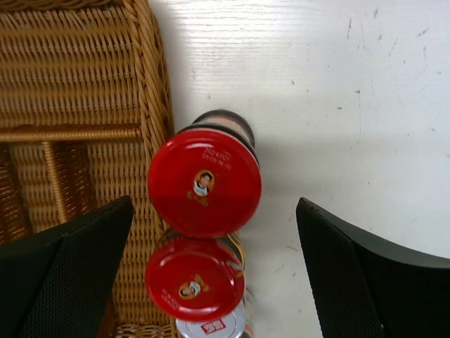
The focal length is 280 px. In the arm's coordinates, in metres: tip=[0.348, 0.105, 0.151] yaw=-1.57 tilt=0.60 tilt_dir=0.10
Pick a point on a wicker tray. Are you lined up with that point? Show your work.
Wicker tray: at (86, 120)
Spot straight below the gripper: (214, 199)
Error right in the image ≈ -0.145 m
Error up in the image ≈ 0.030 m
Image right, in the arm's axes = (cos(yaw), sin(yaw)) = (cos(-1.57), sin(-1.57)) = (0.001, -1.000)
Image up, in the arm's axes = (-sin(yaw), cos(yaw)) = (1.000, 0.001)
Move = error right × image right + error up × image up = -0.145 × (0.001, -1.000) + 0.030 × (1.000, 0.001) = (0.030, 0.145) m
New position = tip + move = (0.348, 0.105) + (0.030, 0.145) = (0.378, 0.250) m
Length of the move = √(0.030² + 0.145²) = 0.148 m
Lined up (within 0.02 m)? 0.148 ≥ 0.02, so no
